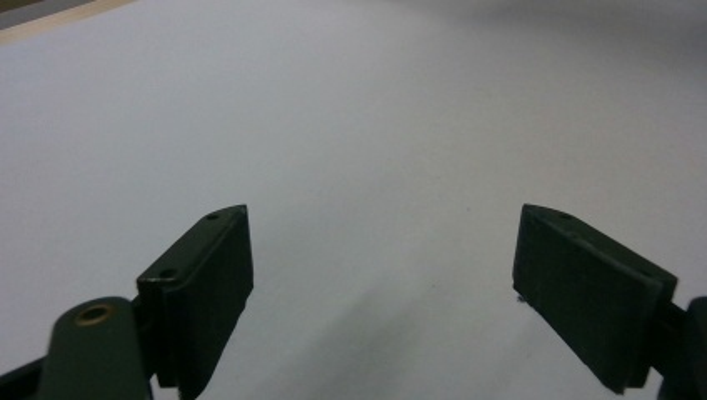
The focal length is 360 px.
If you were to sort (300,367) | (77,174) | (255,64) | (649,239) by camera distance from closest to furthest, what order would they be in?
(300,367), (649,239), (77,174), (255,64)

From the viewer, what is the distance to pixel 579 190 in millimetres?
180

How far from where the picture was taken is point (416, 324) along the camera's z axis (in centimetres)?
14.0

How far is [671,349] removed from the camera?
62 millimetres

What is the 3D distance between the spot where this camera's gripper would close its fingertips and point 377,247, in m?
0.051

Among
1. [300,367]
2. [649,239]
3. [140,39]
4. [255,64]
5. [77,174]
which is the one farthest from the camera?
[140,39]

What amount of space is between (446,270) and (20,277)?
0.610ft

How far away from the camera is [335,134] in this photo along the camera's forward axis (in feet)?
0.695

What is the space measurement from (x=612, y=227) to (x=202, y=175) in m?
0.204

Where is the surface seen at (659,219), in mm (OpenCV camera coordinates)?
(143, 9, 168)

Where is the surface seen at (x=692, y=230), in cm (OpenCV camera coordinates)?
(15.4, 1.4, 16.3)

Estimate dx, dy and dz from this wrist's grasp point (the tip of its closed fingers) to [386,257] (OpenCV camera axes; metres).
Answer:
(0.005, 0.018, 0.046)

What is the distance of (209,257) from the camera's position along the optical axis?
0.073 metres

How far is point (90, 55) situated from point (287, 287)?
0.855 feet

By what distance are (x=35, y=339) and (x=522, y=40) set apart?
33.5 cm

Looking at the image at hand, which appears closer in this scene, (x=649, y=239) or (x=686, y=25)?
(x=649, y=239)

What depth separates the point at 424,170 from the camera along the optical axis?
191mm

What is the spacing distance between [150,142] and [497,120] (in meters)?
0.205

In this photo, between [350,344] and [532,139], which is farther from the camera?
[532,139]

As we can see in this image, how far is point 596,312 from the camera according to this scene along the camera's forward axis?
0.236 feet

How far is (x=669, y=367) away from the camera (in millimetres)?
62

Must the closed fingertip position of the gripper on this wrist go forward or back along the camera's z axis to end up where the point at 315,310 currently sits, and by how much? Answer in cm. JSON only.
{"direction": "forward", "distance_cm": 3.1}

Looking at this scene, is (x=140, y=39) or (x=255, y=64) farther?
(x=140, y=39)

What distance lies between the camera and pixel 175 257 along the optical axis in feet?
0.234

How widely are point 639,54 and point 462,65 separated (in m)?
0.129

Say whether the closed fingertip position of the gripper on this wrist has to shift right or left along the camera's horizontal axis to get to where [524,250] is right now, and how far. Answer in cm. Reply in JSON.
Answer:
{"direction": "right", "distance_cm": 3.5}

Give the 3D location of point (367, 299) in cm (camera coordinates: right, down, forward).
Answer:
(0.6, 4.0, 14.8)
